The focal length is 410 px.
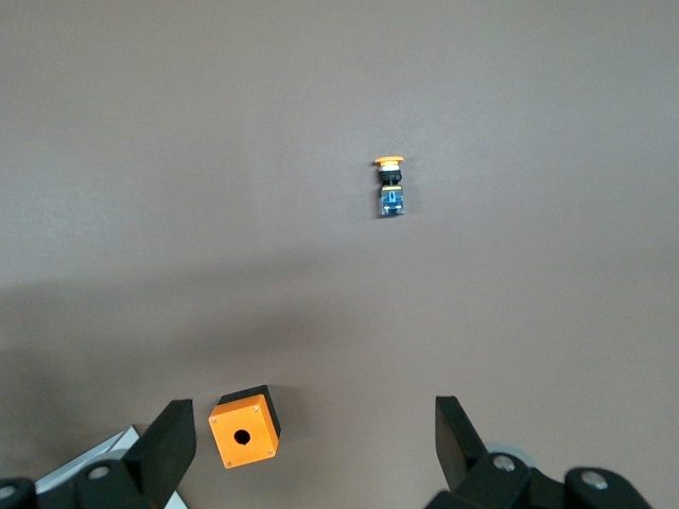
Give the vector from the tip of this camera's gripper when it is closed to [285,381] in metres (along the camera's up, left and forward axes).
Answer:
(-0.124, 0.072, 0.439)

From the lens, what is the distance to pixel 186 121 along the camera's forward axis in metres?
0.555

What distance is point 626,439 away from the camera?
2.024 feet

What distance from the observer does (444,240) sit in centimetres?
57.7

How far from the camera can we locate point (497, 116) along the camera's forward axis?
0.556 meters

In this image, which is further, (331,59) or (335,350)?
(335,350)

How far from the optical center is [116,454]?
539 millimetres

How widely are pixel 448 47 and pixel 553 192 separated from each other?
0.245 meters

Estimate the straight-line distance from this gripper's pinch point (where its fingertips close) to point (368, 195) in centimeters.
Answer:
43.2

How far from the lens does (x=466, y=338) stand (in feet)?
1.954

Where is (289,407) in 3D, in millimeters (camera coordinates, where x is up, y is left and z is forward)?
(-225, 79, 608)

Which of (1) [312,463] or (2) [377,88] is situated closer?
(2) [377,88]

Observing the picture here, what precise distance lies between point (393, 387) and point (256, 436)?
20.4cm

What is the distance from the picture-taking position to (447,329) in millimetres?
594

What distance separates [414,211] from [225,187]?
26.4 centimetres

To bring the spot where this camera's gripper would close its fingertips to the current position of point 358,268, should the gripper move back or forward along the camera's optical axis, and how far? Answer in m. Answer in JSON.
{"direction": "forward", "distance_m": 0.418}

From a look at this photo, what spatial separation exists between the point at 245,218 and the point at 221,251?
58 millimetres

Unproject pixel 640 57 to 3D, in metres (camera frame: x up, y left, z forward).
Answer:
(0.266, -0.400, 0.546)

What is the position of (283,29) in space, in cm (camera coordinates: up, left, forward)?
(30.1, 7.7, 54.0)

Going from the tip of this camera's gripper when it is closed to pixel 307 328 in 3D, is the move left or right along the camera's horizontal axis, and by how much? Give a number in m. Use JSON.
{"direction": "left", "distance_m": 0.039}

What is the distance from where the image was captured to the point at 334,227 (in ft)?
1.884

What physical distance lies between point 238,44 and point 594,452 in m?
0.786

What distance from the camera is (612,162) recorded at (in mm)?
564

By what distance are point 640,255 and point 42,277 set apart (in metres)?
0.853

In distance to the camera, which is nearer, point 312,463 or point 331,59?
point 331,59
